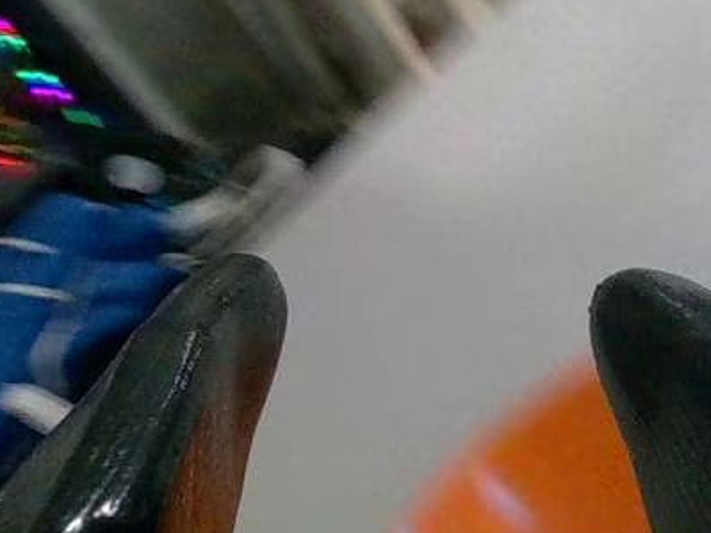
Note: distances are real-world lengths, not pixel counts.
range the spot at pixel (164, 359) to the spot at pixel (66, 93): 1.072 metres
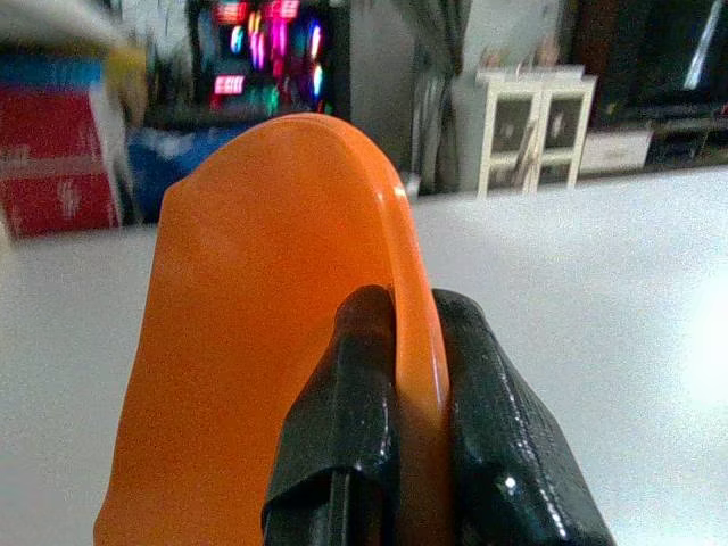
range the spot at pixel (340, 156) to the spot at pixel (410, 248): 0.034 metres
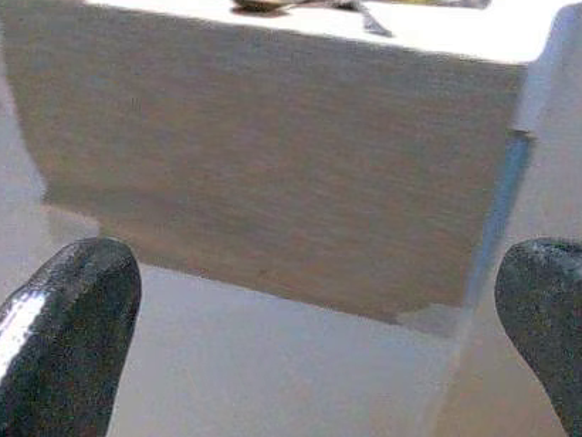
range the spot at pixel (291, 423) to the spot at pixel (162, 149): 0.252 metres
